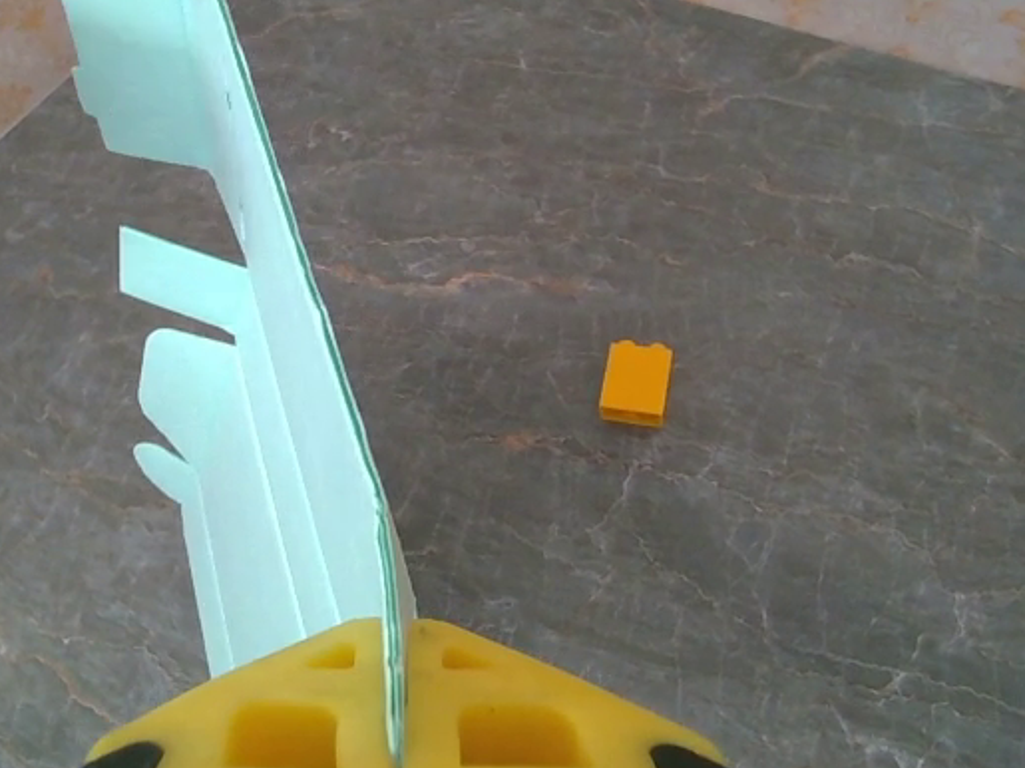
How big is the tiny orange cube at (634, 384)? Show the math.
Physical size ~ 4.2 cm
Edge pixels: (629, 422), (640, 345)
Apparent size = sqrt((640 - 629)**2 + (422 - 345)**2) = 78 px
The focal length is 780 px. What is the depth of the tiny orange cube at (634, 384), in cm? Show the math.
Distance = focal length * physical size / apparent size = 780 * 4.2 / 78 = 42.0 cm
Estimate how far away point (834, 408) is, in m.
0.384
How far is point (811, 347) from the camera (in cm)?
40.2
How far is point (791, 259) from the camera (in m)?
0.429
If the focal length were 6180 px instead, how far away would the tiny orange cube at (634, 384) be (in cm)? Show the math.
Distance = focal length * physical size / apparent size = 6180 * 4.2 / 78 = 332.8 cm
